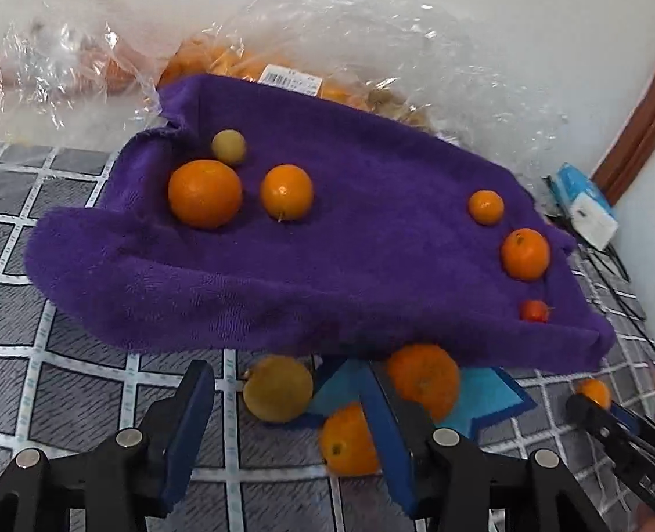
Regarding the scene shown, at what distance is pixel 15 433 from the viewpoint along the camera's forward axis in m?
0.085

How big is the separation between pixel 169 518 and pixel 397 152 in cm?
31.3

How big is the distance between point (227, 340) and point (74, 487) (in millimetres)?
93

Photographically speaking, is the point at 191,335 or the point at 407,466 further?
the point at 191,335

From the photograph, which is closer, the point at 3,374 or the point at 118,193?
the point at 3,374

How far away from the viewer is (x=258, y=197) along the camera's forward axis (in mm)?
217

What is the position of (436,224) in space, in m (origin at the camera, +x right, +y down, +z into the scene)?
(0.086, -0.033, 0.272)

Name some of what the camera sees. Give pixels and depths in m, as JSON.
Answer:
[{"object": "yellow-green fruit", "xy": [277, 387], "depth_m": 0.128}, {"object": "purple towel", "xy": [351, 247], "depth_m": 0.217}]

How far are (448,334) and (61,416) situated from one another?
0.175 meters

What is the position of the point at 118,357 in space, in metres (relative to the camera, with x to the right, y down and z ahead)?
(-0.087, 0.039, 0.128)

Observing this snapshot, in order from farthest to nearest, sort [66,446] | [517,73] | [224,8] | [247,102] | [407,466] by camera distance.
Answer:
[517,73], [224,8], [247,102], [66,446], [407,466]

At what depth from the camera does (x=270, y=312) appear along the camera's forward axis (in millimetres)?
137

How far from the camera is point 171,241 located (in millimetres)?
148

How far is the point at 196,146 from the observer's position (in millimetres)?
204

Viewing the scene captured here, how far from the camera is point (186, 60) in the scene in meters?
0.293

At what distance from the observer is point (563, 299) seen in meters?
0.255

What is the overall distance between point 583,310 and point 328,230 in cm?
21.8

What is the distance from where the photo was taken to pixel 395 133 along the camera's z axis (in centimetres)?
30.4
